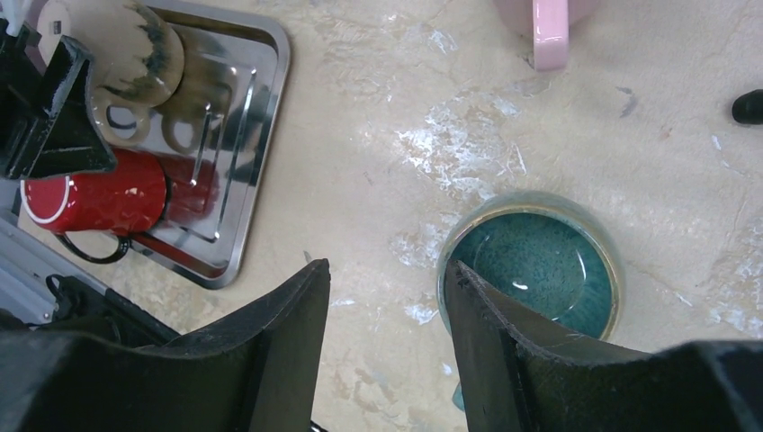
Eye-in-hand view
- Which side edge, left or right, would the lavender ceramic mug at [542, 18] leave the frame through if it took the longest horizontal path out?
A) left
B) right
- A
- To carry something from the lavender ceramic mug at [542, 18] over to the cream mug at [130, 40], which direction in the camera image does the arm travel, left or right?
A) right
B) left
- B
